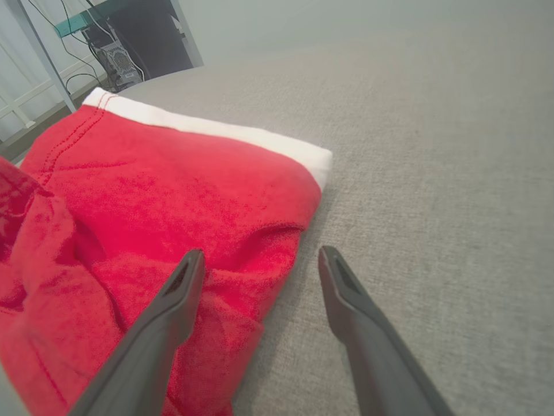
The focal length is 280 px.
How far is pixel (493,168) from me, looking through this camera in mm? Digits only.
139
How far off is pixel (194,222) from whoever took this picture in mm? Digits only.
125
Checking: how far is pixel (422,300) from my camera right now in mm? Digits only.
109
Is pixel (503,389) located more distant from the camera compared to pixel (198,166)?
No.
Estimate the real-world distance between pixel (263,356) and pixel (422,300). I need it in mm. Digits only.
67
